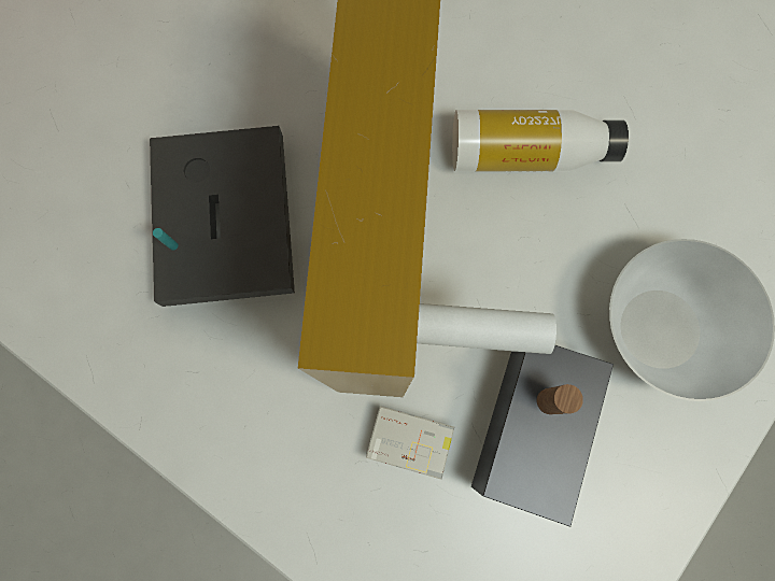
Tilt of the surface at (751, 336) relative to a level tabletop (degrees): 65
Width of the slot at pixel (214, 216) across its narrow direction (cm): 0.7
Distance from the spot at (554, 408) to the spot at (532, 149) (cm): 18.6
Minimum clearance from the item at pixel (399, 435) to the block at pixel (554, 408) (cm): 2.2
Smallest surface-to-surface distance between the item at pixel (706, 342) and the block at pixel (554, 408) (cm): 0.9
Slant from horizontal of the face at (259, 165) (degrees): 0
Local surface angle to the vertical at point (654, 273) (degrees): 27
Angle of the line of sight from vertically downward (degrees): 12
